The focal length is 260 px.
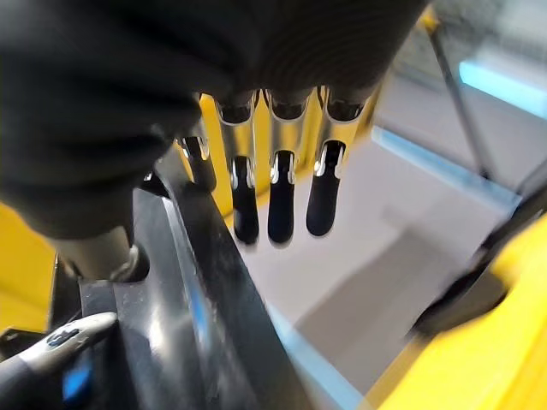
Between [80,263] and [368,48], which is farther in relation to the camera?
[80,263]

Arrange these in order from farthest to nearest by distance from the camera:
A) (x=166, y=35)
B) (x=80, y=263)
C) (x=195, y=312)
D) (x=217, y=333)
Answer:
(x=195, y=312) → (x=217, y=333) → (x=80, y=263) → (x=166, y=35)

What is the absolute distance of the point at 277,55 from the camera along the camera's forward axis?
0.054 m

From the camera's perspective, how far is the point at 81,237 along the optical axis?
6.8cm

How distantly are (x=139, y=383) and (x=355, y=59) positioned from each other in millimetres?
181

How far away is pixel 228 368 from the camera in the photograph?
3.85 inches

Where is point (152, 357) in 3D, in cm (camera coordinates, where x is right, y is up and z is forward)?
(-7.0, -8.8, 14.3)

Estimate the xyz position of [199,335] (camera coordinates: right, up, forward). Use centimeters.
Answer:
(-3.8, -6.6, 12.8)

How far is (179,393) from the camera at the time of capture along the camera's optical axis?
4.86 inches

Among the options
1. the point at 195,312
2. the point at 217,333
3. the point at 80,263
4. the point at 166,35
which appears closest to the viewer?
the point at 166,35

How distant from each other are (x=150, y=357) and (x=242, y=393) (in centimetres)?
8.2

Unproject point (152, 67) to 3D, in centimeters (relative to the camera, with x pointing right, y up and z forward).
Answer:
(-2.1, 2.4, 4.5)

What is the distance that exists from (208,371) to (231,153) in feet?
0.335

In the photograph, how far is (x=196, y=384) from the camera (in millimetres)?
119

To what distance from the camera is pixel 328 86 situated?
2.65 inches

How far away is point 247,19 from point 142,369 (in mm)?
174

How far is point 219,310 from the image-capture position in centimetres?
10.2

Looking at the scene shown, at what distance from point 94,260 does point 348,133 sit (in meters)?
0.103

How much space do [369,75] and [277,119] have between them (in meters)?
0.057

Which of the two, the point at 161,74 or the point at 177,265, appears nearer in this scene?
the point at 161,74

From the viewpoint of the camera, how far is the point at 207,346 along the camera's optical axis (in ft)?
0.378

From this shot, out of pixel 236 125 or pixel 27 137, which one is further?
pixel 236 125

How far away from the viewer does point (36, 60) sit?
0.038 m
